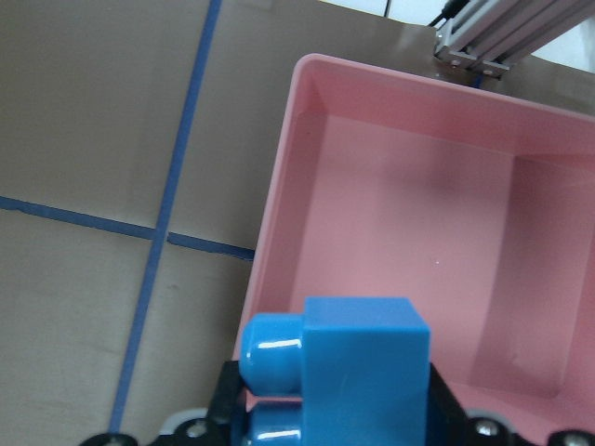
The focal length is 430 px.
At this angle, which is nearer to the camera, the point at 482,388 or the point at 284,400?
the point at 284,400

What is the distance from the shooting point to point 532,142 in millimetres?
366

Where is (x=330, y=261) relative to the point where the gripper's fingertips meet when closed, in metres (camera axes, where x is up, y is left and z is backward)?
(0.024, -0.015, -0.227)

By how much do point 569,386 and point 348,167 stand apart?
0.955 feet

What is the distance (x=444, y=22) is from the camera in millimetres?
387

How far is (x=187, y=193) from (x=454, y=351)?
283 mm

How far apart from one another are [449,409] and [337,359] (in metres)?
0.033

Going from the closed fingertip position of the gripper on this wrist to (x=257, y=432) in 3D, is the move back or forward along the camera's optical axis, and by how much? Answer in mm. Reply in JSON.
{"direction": "back", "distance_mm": 36}

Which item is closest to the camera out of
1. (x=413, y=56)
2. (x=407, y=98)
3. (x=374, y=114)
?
(x=407, y=98)

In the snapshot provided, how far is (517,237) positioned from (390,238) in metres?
0.121

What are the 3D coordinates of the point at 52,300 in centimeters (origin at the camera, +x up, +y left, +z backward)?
(-6.6, 21.4, -37.3)

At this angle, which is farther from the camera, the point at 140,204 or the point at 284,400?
the point at 140,204

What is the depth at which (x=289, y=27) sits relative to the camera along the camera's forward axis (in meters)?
0.388

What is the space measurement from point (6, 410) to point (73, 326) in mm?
92

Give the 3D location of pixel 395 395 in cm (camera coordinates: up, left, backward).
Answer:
(-5.0, -2.8, -12.5)

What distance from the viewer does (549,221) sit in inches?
15.98

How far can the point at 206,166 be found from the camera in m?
0.382

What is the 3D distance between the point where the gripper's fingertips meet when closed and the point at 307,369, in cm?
3.6

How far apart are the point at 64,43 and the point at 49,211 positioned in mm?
147

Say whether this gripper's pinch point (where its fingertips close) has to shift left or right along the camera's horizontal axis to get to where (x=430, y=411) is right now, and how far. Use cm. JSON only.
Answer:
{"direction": "right", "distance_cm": 2.5}

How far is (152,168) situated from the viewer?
1.243 feet

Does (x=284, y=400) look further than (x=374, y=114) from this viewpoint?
No

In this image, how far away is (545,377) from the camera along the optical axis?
0.407 metres

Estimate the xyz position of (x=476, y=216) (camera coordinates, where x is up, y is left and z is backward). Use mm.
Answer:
(8, -164, -400)

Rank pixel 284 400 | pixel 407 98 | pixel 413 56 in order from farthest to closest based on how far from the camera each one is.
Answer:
1. pixel 413 56
2. pixel 407 98
3. pixel 284 400

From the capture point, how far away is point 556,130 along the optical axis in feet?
1.081

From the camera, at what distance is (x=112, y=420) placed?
1.237 ft
